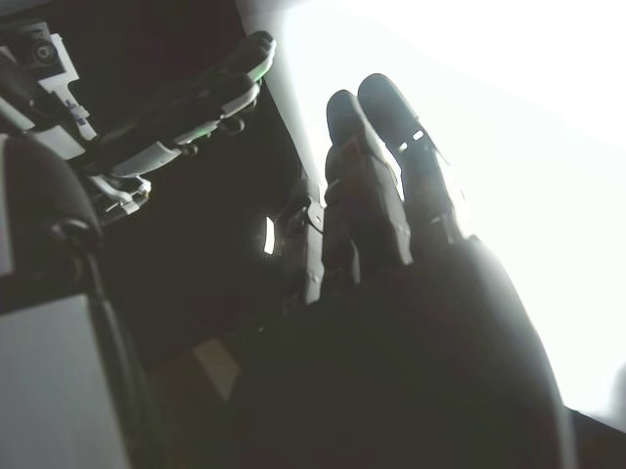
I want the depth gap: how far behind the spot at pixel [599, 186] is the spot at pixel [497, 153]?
Along the optical axis, the spot at pixel [497, 153] is offset behind the spot at pixel [599, 186] by 2.1 inches.

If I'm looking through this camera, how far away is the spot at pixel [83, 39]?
The camera sees the spot at pixel [83, 39] at a depth of 24.2 inches.

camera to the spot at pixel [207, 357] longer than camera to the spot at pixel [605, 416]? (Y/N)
Y.

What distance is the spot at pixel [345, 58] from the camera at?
The estimated depth of the spot at pixel [345, 58] from the camera is 18.1 inches.

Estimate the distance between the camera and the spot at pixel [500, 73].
The spot at pixel [500, 73] appears at a camera distance of 13.8 inches.

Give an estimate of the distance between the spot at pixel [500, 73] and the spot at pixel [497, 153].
Between the spot at pixel [500, 73] and the spot at pixel [497, 153], the distance is 3.6 inches.

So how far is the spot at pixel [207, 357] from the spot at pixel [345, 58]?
The actual distance between the spot at pixel [207, 357] and the spot at pixel [345, 58] is close to 46.3 inches.

